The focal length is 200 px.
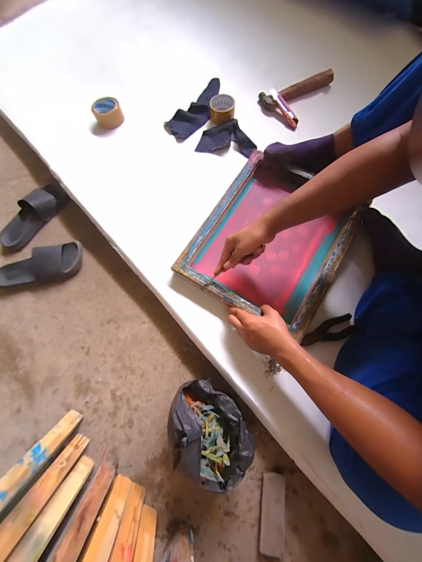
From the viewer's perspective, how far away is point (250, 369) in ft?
1.540

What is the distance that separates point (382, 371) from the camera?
1.184ft

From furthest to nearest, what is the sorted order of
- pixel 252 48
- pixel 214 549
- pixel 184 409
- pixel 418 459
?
pixel 252 48
pixel 214 549
pixel 184 409
pixel 418 459

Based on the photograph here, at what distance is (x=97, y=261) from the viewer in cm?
64.3

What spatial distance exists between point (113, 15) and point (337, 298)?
4.317ft

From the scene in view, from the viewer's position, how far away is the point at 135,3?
2.527 ft

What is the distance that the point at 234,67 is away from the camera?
782 mm

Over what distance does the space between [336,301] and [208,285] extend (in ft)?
1.070

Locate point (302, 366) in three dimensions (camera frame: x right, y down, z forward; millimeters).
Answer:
(170, 159, 365)

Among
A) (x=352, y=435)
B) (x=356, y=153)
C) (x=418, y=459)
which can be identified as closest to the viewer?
(x=418, y=459)

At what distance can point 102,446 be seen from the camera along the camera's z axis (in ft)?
1.645

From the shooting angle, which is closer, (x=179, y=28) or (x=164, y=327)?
(x=164, y=327)

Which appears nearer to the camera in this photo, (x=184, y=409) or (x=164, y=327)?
(x=184, y=409)

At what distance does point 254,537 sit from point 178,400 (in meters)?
0.358

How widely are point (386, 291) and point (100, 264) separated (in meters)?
0.781

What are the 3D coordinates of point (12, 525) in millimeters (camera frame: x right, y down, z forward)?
(-295, 364, 292)

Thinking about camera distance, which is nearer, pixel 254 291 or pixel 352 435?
pixel 352 435

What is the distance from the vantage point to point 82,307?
0.608 meters

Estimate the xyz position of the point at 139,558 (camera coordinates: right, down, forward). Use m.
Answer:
(-0.130, 0.504, 0.357)

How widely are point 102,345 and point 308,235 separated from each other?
664 millimetres

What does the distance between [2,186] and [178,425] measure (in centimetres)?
101.0

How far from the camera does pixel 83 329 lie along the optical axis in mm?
579

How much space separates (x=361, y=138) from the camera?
45.6 centimetres
